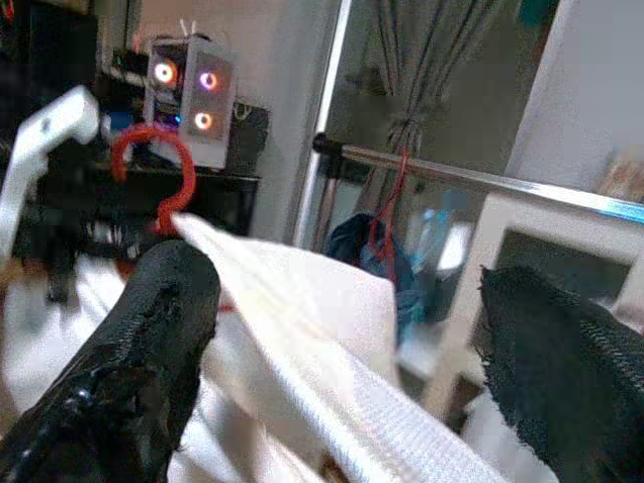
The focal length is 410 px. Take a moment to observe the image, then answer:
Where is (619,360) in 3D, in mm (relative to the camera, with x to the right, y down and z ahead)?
(46, 18, 63)

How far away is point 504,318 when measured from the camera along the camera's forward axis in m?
0.090

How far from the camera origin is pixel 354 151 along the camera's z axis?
28.29 inches

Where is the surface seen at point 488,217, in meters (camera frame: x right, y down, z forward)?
(0.370, -0.053, 0.899)

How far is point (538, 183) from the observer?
20.58 inches

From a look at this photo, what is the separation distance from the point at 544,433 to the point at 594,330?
22mm

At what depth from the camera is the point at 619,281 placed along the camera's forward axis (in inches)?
30.81

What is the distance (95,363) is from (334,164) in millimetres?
698

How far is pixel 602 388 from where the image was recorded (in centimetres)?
6.4

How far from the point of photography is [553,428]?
7.4 cm

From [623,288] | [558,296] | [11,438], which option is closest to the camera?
[11,438]

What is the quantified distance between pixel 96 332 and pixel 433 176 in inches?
23.88

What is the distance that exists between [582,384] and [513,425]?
22 millimetres

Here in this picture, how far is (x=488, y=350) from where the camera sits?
0.307 feet

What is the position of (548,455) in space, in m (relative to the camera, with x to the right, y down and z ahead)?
(0.041, 0.039, 0.074)

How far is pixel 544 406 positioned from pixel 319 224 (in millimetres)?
669

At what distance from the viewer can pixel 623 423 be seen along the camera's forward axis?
0.198ft

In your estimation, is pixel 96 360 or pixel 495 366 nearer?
pixel 96 360

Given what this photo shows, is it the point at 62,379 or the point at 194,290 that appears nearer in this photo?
the point at 62,379

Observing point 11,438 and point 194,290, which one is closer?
point 11,438

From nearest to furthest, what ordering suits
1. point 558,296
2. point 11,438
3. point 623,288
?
1. point 11,438
2. point 558,296
3. point 623,288

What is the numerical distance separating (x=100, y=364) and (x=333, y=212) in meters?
0.689

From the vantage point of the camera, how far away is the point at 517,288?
8.9 cm
